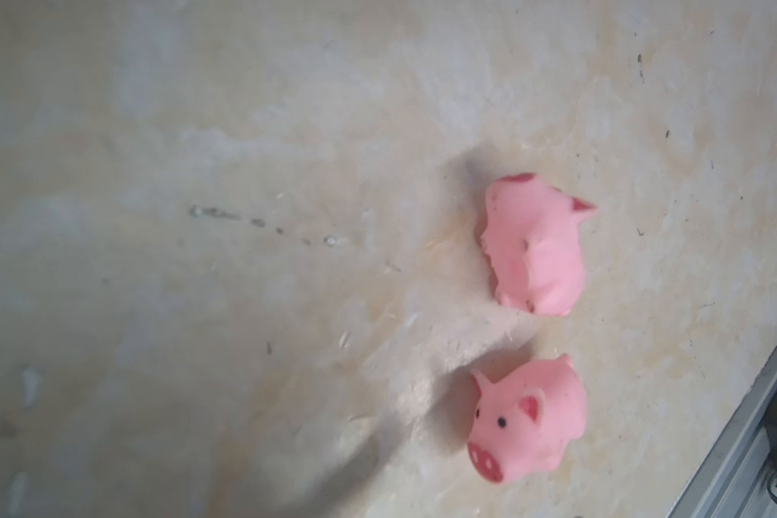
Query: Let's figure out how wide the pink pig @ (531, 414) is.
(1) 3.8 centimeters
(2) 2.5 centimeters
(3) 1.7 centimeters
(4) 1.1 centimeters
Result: (1) 3.8 centimeters
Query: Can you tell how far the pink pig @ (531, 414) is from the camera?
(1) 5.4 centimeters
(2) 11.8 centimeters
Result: (2) 11.8 centimeters
